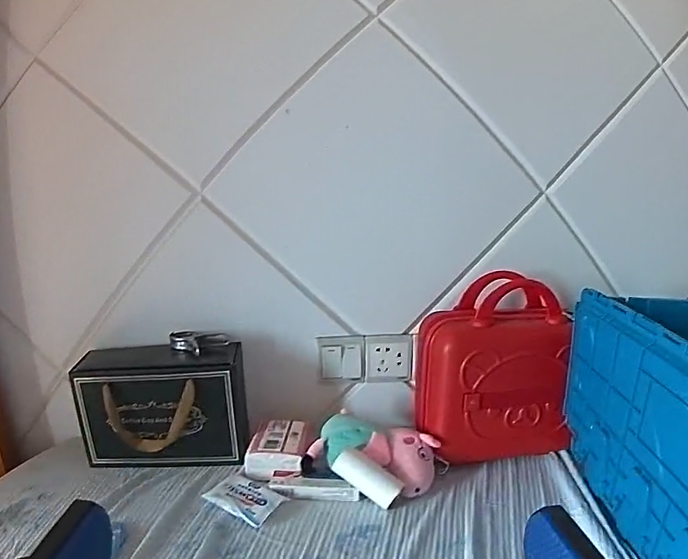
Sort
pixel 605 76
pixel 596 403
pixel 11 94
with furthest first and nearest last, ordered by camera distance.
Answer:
pixel 605 76 > pixel 11 94 > pixel 596 403

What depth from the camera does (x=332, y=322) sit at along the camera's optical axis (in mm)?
857

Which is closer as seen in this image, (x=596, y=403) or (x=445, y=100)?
(x=596, y=403)

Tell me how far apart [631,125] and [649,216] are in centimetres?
18.4

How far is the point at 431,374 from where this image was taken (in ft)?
2.432

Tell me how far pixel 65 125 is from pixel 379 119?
53.1 centimetres

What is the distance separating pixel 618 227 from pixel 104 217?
0.940 metres

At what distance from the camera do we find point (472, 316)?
747 millimetres

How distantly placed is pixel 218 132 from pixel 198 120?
0.041 metres

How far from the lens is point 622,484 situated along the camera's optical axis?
497 millimetres

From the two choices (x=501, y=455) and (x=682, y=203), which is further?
(x=682, y=203)

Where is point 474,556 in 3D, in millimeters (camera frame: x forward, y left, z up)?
(544, -170, -338)

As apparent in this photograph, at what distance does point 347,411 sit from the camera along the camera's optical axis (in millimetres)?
888

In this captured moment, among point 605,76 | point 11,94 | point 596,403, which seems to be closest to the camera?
point 596,403

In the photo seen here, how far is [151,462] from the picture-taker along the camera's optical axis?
2.444ft

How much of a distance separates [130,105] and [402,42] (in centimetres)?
46.1

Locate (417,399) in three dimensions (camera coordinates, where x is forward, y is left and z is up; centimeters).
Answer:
(78.9, -12.0, -19.1)

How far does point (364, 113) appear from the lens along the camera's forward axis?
799 mm

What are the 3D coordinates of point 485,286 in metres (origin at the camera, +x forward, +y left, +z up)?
(0.797, -0.230, -0.008)

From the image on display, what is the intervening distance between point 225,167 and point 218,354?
0.303 meters

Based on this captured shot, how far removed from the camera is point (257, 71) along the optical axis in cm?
76.8

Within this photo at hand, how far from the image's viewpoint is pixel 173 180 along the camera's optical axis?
0.786 metres
